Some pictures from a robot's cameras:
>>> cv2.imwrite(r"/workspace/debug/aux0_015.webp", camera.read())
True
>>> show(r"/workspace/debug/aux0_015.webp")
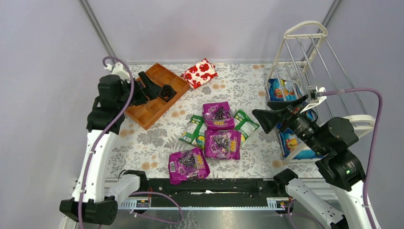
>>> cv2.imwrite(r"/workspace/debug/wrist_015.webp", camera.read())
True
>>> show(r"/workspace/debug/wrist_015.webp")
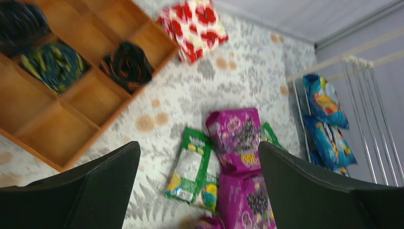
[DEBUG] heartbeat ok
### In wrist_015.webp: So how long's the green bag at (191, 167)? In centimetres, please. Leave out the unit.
15.3

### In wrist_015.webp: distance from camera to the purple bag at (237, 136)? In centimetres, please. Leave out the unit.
49.4

